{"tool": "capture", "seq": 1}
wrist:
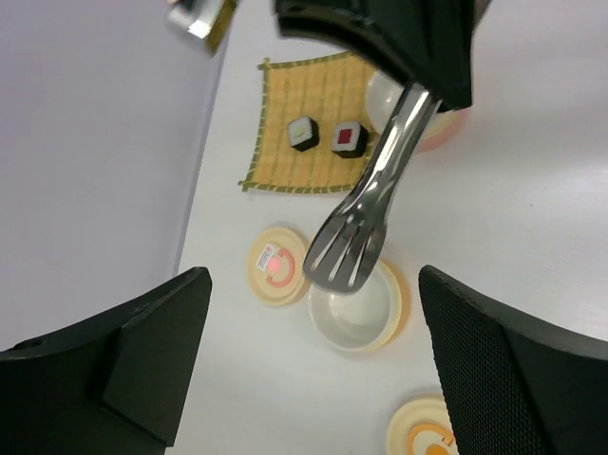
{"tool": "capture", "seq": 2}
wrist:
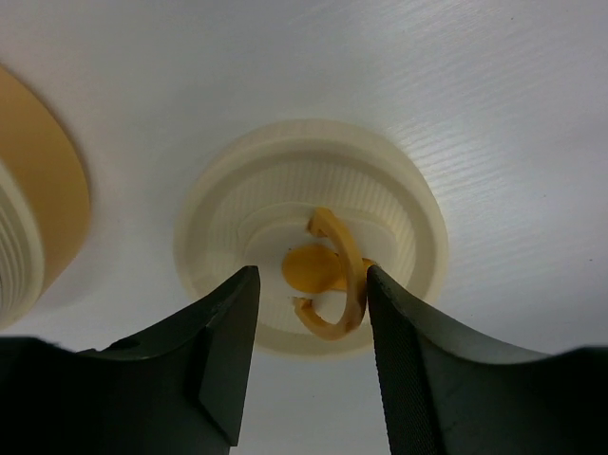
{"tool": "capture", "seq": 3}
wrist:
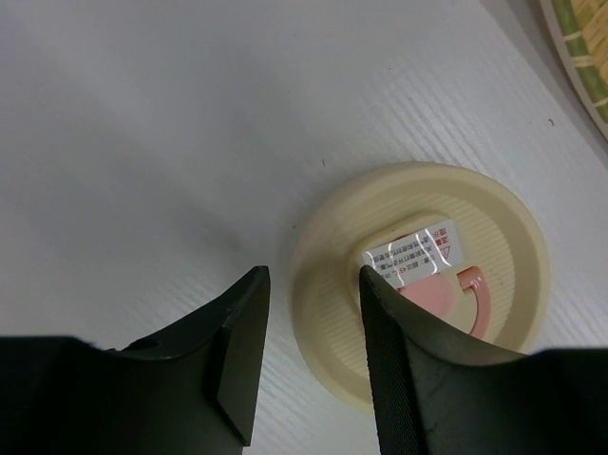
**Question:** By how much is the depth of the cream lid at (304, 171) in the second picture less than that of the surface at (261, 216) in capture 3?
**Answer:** 0.9 inches

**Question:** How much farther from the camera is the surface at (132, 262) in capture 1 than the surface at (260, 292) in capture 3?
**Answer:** 20.4 inches

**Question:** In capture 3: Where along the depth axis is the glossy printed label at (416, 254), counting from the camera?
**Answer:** 6.0 inches

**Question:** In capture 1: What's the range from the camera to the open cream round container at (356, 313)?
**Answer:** 18.8 inches

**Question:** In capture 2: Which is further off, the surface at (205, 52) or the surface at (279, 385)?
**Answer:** the surface at (279, 385)

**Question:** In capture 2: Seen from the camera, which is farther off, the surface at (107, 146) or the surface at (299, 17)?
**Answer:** the surface at (107, 146)

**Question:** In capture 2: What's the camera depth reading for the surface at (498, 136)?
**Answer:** 5.7 inches

